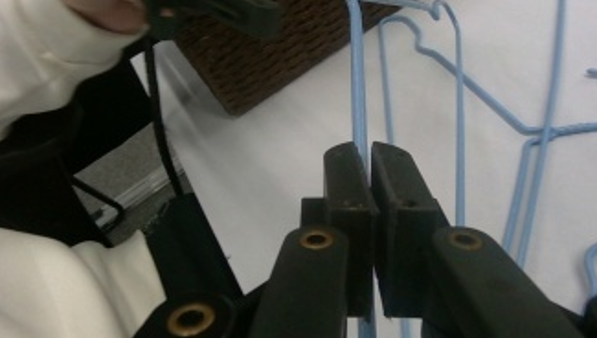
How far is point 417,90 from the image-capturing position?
1.147ft

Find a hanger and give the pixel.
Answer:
(357, 78)

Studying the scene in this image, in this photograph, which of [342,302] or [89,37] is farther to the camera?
[89,37]

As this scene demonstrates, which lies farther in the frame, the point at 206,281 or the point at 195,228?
the point at 195,228

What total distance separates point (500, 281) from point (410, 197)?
0.024m

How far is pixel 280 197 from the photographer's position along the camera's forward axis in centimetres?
33.6

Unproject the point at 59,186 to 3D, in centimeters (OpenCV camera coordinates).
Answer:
(-28.0, 2.0, 48.9)

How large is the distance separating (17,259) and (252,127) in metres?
0.227

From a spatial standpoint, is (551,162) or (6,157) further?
(6,157)

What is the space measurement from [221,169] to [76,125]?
177mm

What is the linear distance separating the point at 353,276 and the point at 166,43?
570mm

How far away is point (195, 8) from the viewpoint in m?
0.218

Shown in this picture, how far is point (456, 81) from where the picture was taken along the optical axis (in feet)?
1.113

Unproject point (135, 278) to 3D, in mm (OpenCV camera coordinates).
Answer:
(-160, 107, 406)

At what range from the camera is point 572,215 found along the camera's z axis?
23.8 centimetres

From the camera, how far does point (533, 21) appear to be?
0.348 meters

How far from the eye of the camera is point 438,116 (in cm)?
32.4

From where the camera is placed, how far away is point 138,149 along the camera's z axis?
59.37 inches
